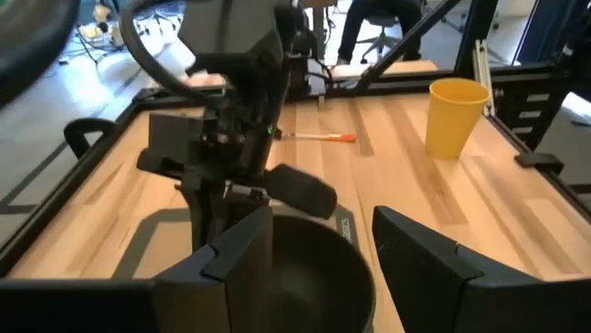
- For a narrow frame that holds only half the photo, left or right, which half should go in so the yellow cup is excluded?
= left
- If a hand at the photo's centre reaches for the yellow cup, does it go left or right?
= right
